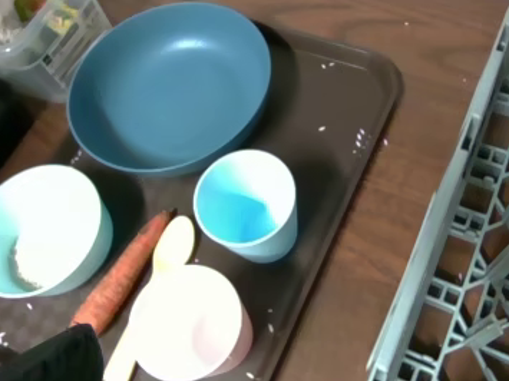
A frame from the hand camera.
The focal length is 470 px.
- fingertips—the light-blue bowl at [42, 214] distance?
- 0.443 metres
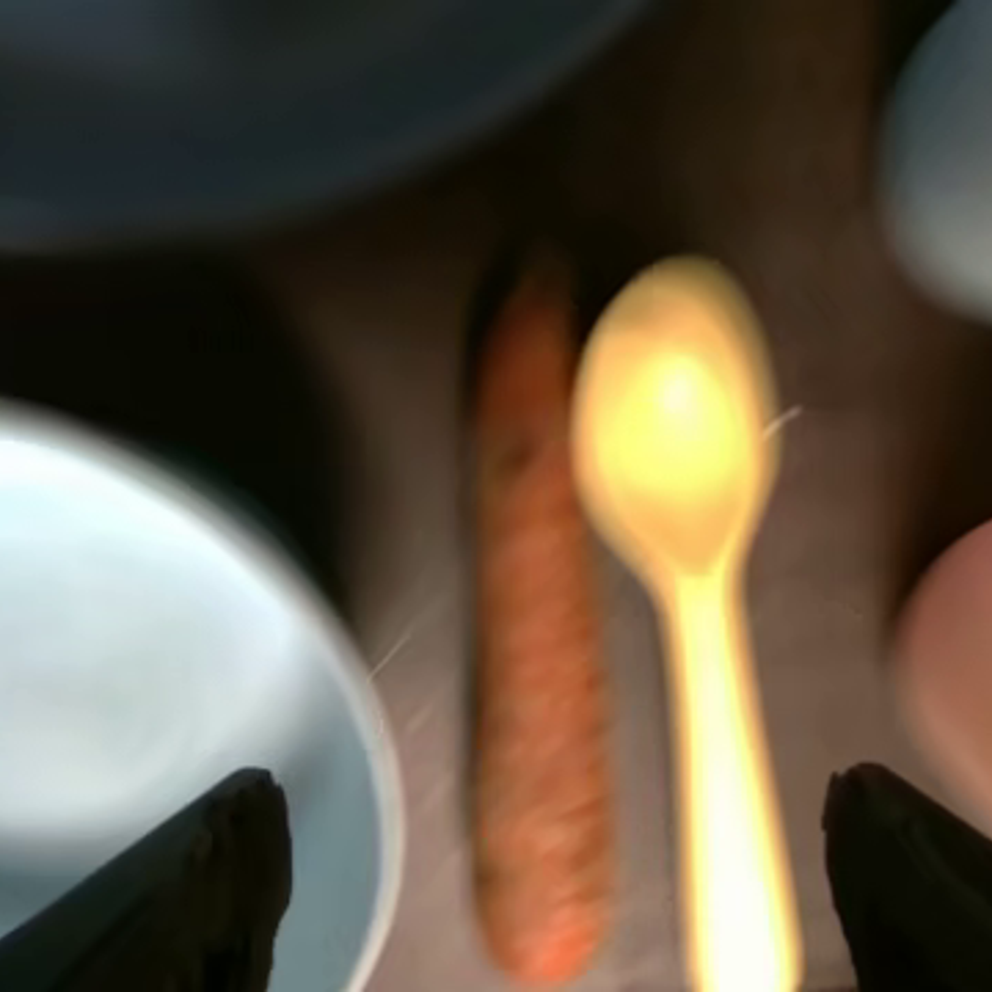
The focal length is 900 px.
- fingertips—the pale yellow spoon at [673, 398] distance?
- 0.078 metres
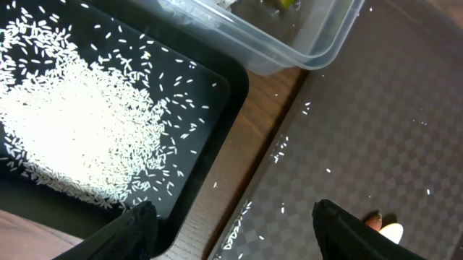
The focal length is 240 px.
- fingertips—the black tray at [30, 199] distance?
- 0.199 metres
